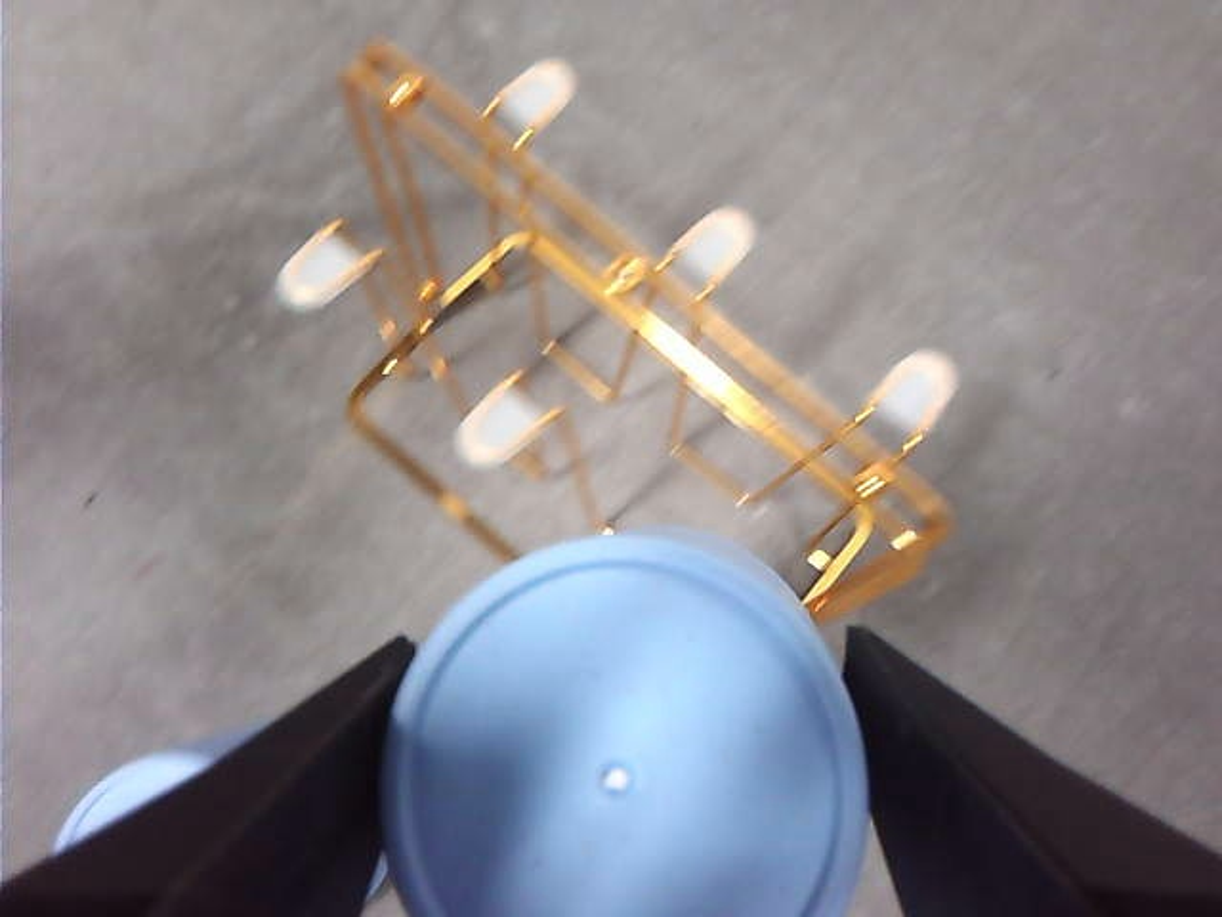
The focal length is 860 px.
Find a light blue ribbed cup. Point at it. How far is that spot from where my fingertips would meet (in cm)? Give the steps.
Where the fingertips would meet: pixel (633, 662), depth ≈ 12.3 cm
Light blue ribbed cup: pixel (625, 736), depth ≈ 9.8 cm
Forward = object depth - fingertip depth = 9.8 - 12.3 = -2.5 cm
Right of the fingertips ≈ -0.1 cm
Down from the fingertips ≈ 0.2 cm
Distance = √(forward² + right² + down²) = √((-2.5)² + (-0.1)² + 0.2²) = 2.5 cm
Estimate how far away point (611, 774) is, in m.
0.098
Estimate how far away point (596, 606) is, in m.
0.102
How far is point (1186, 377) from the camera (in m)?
0.428
